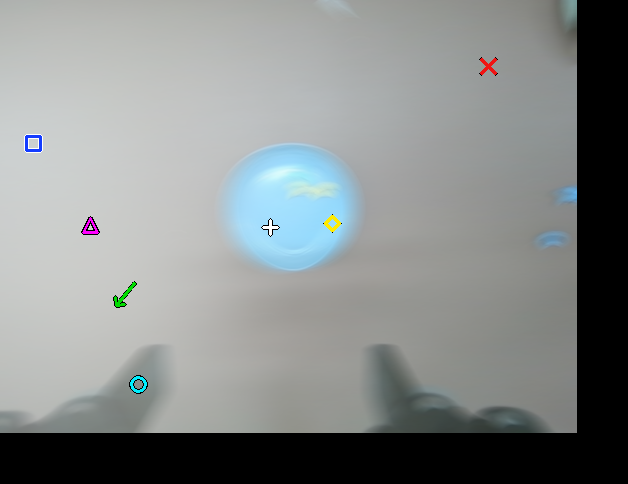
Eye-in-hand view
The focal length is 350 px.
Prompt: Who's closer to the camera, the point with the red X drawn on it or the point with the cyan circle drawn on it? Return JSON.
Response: {"estimate": "point with the cyan circle drawn on it"}

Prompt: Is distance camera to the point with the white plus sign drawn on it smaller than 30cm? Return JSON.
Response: {"estimate": false}

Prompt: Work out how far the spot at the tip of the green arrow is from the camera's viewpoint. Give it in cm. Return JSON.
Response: {"estimate_cm": 59.7}

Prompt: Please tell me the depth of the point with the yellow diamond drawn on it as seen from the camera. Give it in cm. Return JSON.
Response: {"estimate_cm": 55.1}

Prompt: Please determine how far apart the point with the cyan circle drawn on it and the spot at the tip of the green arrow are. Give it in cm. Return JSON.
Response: {"estimate_cm": 53.9}

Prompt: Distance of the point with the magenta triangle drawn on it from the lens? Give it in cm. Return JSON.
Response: {"estimate_cm": 57.9}

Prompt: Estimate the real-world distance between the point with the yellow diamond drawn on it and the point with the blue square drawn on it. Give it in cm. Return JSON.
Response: {"estimate_cm": 50.4}

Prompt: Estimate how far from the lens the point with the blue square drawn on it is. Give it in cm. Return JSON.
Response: {"estimate_cm": 56.5}

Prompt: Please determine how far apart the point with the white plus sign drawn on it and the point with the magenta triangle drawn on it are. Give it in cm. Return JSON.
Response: {"estimate_cm": 30.5}

